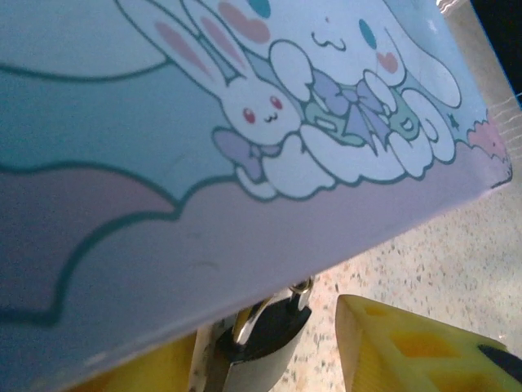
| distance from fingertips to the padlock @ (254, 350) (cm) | 1.2 |
